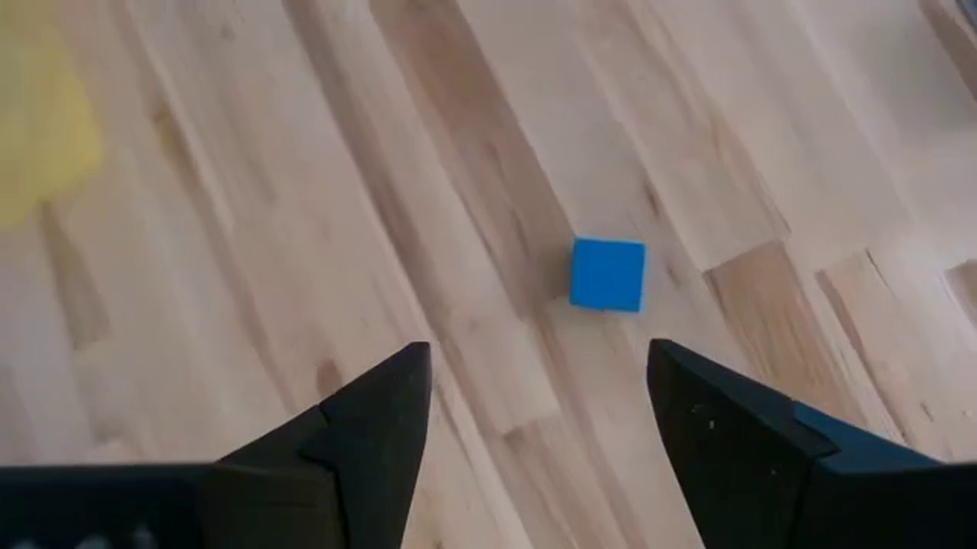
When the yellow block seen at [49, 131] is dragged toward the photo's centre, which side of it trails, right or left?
left
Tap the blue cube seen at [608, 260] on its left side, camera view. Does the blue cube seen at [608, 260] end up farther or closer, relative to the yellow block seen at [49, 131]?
farther
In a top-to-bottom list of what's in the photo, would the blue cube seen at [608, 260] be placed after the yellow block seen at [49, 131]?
yes
